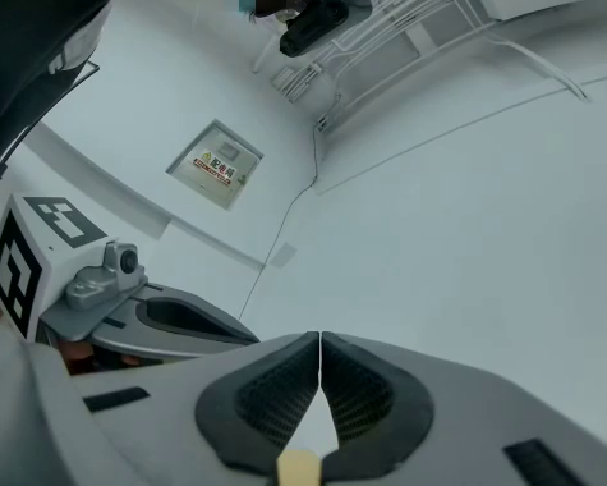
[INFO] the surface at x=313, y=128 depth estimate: 72.7 inches.
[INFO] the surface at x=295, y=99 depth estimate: 66.9 inches.
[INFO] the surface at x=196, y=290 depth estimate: 43.4 inches.
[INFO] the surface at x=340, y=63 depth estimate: 51.5 inches.
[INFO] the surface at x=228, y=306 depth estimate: 47.0 inches.
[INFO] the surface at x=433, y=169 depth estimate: 28.1 inches.
